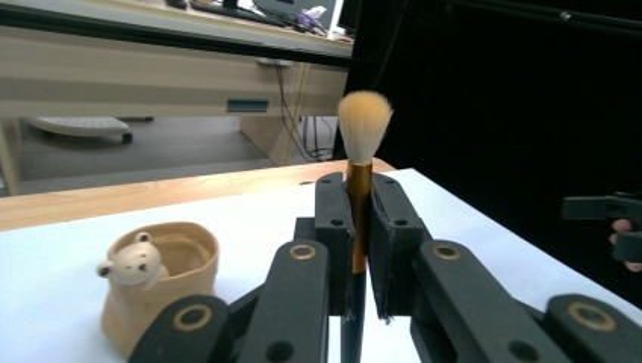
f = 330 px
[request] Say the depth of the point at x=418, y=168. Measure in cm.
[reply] 160.7 centimetres
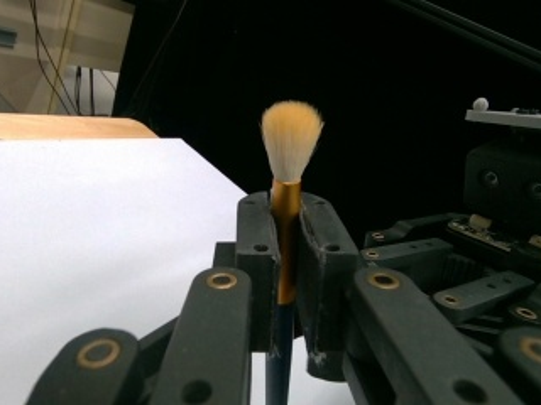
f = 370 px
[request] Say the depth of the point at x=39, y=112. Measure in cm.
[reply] 148.7 centimetres
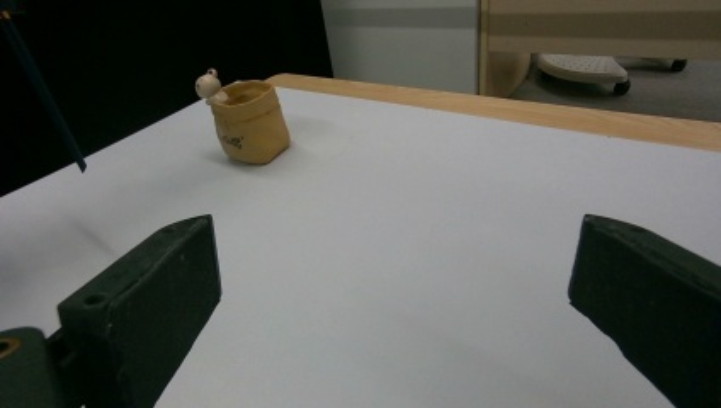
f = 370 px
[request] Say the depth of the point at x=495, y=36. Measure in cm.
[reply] 138.1 centimetres
